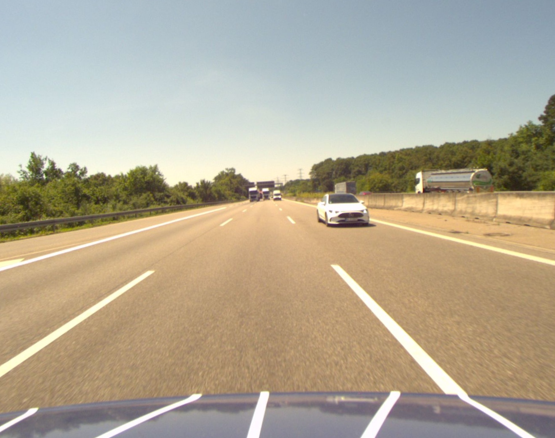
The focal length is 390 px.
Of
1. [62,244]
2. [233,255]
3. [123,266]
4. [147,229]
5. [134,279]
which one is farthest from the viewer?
[147,229]

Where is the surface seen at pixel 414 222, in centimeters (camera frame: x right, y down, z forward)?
(657, 14, 1888)

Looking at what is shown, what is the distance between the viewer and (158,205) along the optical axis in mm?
44503

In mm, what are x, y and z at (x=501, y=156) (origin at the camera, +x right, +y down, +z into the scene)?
(35599, -10077, 62433)

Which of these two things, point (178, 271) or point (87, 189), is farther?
point (87, 189)

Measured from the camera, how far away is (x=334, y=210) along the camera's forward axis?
66.3 feet

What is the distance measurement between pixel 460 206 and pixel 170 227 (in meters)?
15.1

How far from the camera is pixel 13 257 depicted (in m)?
11.9

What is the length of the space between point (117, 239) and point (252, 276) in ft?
34.3

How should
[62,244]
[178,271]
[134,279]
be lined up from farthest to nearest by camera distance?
[62,244] → [178,271] → [134,279]

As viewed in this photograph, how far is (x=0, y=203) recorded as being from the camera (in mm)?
22220

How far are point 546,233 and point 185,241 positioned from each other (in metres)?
12.0

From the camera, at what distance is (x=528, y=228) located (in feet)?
44.3

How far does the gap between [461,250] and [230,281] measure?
655 cm

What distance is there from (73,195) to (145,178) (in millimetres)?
27320

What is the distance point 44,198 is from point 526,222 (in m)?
29.0

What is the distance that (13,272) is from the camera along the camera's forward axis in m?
9.25

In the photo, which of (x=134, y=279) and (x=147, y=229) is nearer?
(x=134, y=279)

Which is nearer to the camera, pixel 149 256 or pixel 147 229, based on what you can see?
pixel 149 256

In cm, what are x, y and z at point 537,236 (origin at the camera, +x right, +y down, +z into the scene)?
(793, 52, 1217)

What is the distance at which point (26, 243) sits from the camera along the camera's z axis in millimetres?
16569

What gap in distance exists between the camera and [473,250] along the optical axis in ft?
33.7

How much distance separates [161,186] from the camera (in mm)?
54786
